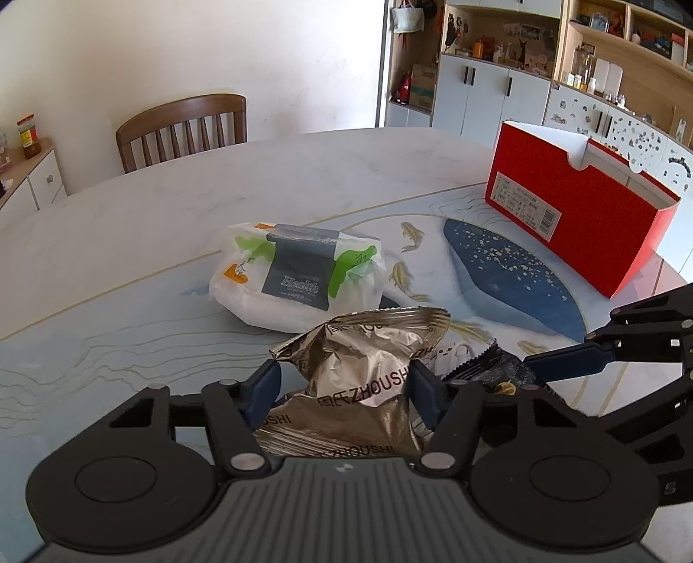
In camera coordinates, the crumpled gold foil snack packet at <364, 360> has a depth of 13.7 cm.
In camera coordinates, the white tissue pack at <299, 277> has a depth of 20.8 cm.
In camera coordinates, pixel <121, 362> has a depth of 17.7 cm.
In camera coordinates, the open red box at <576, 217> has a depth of 26.3 cm.
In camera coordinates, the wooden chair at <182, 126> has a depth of 87.7 cm.
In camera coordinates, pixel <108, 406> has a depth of 15.2 cm.
